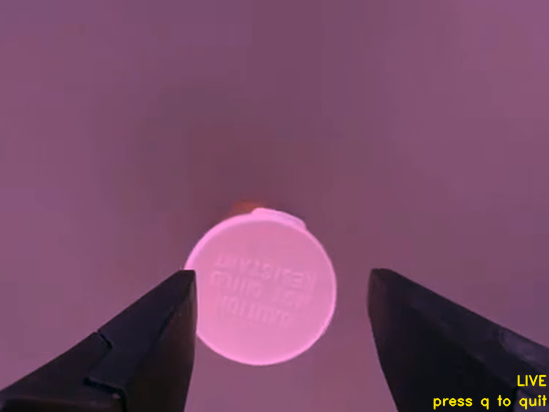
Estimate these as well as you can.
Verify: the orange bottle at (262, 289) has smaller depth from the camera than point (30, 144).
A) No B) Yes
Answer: B) Yes
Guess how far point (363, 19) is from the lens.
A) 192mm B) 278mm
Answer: A) 192mm
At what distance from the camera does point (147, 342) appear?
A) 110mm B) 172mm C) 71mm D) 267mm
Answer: C) 71mm
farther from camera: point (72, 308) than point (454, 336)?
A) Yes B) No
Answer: A) Yes
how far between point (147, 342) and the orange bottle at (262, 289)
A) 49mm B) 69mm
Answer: B) 69mm
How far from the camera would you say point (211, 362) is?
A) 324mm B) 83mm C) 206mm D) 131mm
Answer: C) 206mm
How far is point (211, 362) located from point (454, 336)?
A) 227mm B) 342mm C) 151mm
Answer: C) 151mm
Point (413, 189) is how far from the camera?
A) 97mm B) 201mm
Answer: B) 201mm
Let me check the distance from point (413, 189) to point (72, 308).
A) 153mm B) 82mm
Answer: A) 153mm
